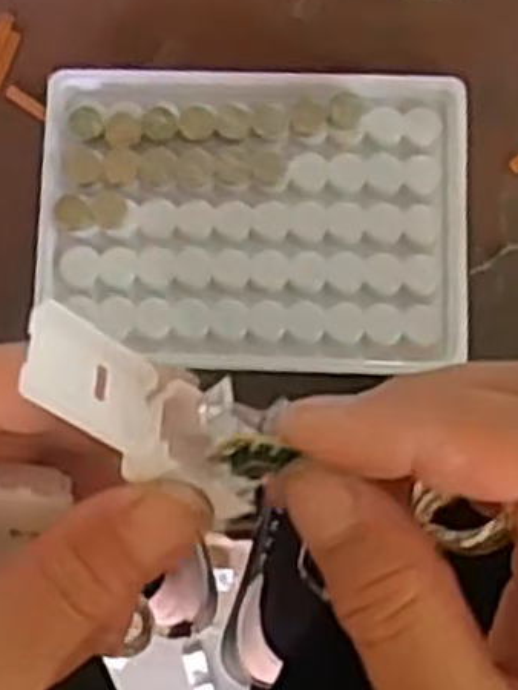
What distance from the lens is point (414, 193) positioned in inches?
14.00

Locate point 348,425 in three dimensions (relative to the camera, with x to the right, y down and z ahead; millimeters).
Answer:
(15, 13, 188)

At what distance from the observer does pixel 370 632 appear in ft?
0.634

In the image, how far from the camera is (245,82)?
1.164 ft

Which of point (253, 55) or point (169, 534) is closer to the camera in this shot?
point (169, 534)

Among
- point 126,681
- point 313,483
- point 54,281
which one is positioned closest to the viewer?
point 313,483

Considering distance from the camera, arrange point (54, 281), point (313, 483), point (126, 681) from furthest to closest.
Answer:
point (126, 681), point (54, 281), point (313, 483)

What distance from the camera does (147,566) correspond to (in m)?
0.202

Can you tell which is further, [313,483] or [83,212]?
[83,212]

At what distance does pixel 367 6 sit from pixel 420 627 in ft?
0.794

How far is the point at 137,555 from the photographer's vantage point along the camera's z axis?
0.201 meters

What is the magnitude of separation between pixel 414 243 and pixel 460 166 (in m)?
0.028

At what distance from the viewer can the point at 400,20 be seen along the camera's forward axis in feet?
1.228

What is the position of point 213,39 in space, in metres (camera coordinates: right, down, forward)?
(-0.015, -0.100, 0.373)

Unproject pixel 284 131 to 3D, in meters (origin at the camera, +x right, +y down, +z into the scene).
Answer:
(0.007, -0.066, 0.355)

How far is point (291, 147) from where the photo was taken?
1.170ft

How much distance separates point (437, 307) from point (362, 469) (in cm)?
16.7

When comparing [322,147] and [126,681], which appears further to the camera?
[126,681]

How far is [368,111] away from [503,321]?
7.7cm

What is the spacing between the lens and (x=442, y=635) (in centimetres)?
19.0

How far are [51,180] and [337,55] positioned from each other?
0.332ft

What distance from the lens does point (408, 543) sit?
0.193 meters

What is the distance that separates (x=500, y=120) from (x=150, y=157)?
112 mm
